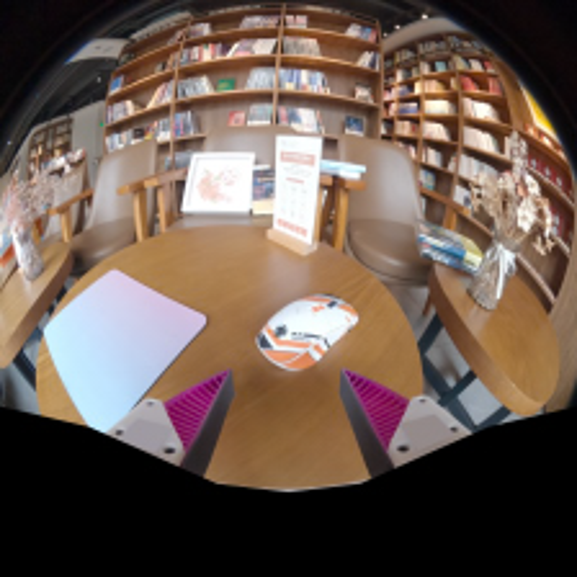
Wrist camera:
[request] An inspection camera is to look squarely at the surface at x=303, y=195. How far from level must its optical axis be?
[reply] approximately 2°
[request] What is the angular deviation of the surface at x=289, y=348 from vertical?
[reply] approximately 39°
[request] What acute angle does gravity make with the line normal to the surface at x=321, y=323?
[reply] approximately 19°
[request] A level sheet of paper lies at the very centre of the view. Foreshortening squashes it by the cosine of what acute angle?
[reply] approximately 52°
